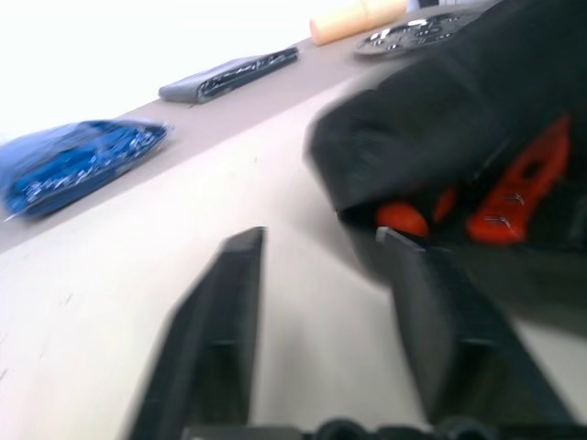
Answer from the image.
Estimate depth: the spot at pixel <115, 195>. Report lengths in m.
0.31 m
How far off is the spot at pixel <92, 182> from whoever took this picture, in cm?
34 cm
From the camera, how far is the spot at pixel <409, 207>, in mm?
133 mm
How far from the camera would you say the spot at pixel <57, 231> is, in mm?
284 mm
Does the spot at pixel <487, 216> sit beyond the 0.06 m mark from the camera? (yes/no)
yes
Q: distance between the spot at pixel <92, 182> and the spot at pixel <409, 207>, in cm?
31 cm
